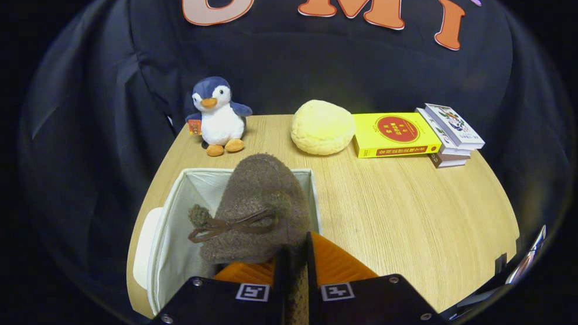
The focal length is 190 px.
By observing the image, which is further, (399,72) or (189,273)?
(399,72)

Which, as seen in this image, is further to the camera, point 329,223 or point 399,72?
point 399,72

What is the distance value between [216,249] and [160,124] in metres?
0.869

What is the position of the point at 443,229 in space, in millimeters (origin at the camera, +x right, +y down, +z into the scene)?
(349, 181, 309)

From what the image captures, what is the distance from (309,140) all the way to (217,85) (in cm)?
26.6

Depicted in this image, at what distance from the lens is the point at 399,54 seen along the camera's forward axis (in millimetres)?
484

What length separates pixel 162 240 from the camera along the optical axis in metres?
0.178

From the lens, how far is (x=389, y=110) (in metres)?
0.671

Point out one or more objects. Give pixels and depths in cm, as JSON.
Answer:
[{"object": "wooden table", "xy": [413, 219], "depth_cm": 34.2}, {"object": "yellow round cushion", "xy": [322, 126], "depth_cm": 42.0}, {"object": "plush penguin", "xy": [216, 116], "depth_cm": 44.2}, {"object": "open white storage box", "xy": [173, 224], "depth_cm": 20.4}, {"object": "fuzzy brown shoe", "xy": [261, 204], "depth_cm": 13.1}, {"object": "yellow book", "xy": [394, 135], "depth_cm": 47.6}]

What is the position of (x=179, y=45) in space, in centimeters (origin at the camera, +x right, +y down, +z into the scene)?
(-42.5, -50.3, 50.8)

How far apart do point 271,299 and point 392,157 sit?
527mm

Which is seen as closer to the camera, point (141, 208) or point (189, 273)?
point (189, 273)

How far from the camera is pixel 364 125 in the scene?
0.525 meters

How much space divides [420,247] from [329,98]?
2.009 feet

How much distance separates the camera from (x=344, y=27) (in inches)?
17.30

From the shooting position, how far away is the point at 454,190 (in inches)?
15.06

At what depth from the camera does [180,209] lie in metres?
0.222

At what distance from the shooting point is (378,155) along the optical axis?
47.5 cm
